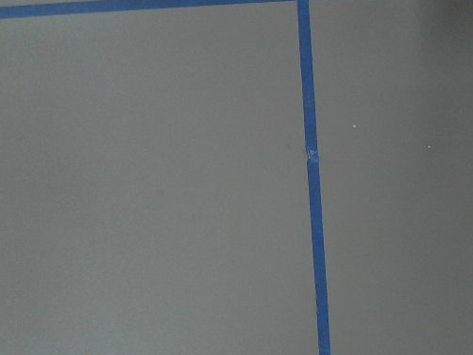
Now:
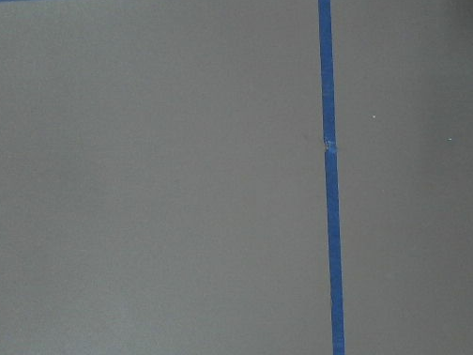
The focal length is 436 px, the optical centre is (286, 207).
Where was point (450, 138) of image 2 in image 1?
[428, 146]
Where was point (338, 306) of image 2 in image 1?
[323, 312]
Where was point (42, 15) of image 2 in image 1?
[28, 32]
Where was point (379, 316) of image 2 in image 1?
[364, 321]
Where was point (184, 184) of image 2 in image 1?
[170, 195]
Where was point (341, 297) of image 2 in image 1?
[326, 303]
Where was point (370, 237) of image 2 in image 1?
[353, 243]
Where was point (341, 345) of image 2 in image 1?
[326, 350]
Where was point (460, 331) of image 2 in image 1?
[443, 334]
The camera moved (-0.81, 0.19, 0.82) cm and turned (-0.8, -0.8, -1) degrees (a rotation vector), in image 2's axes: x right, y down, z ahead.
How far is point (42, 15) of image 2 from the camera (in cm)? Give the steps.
Same point in image 1: (28, 32)
Lens distortion: small
Corrected for the turn = (28, 32) rotated by (0.8, 0.8, 1) degrees = (38, 22)
Shift in y = 22 − 15 = 7 px, too small to triangulate
Depth ≈ 35.3 cm
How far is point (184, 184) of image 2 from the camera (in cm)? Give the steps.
Same point in image 1: (170, 195)
Lens distortion: small
Corrected for the turn = (170, 195) rotated by (0.8, 0.8, 1) degrees = (177, 187)
Shift in x = 177 − 184 = -7 px, too small to triangulate
Depth ≈ 35.9 cm
